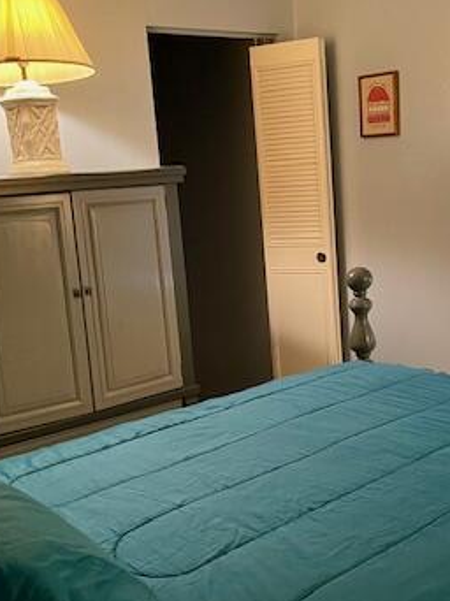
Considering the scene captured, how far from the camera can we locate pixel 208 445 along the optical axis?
2.02 metres

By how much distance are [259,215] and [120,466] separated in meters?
3.05

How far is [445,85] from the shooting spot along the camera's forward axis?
3.66 metres

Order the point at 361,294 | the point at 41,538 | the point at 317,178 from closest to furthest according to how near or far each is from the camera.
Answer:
the point at 41,538
the point at 361,294
the point at 317,178

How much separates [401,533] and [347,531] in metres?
0.10

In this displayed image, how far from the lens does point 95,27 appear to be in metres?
3.67

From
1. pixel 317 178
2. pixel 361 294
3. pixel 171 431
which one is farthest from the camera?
pixel 317 178

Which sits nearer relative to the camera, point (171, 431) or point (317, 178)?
point (171, 431)

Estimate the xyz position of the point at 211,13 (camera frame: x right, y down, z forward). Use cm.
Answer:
(-6, -147, 404)

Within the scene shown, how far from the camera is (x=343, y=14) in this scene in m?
4.09

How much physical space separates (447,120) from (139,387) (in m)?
1.91

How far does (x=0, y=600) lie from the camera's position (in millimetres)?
922

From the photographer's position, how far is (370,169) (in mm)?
4093

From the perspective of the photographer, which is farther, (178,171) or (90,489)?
(178,171)

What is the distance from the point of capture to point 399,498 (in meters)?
1.60

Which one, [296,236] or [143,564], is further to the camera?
[296,236]

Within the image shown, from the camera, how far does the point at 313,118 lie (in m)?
4.13

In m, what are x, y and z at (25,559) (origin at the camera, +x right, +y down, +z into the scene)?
(-0.24, 0.32, 0.98)

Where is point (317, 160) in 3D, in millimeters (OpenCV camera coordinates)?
(491, -741, 4134)

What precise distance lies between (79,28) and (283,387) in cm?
205

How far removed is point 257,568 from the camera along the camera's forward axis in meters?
1.38

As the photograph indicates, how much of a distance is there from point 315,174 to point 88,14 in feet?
4.49

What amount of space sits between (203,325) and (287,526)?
3.55 meters
